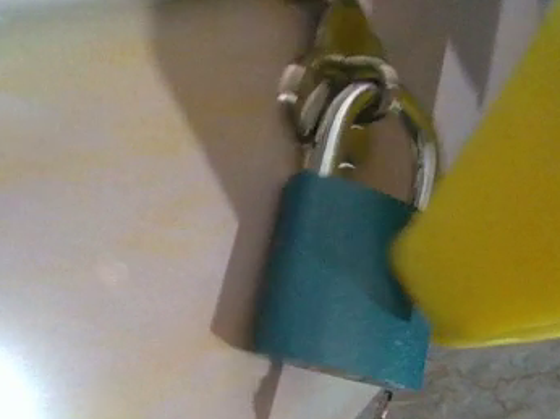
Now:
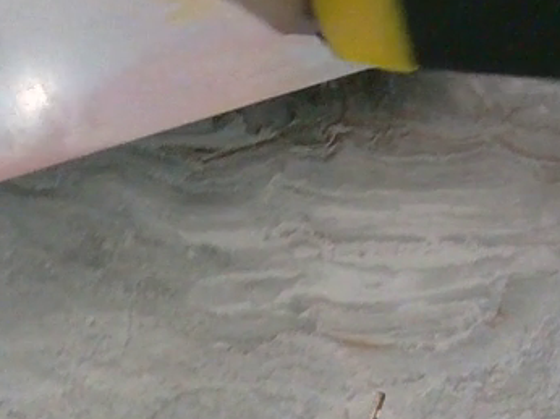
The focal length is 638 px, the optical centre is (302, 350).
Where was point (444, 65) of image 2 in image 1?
moved
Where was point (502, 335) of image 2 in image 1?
out of view
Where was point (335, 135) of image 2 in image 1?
out of view
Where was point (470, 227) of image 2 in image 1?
out of view
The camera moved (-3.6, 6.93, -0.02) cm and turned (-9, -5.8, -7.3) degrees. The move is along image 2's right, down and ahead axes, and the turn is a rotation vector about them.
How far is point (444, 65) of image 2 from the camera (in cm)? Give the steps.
Match in image 1: it moved, so can't triangulate
Estimated depth ≈ 11.5 cm
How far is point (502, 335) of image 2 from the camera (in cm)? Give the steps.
Match in image 1: out of view, so can't triangulate
Estimated depth ≈ 23.0 cm
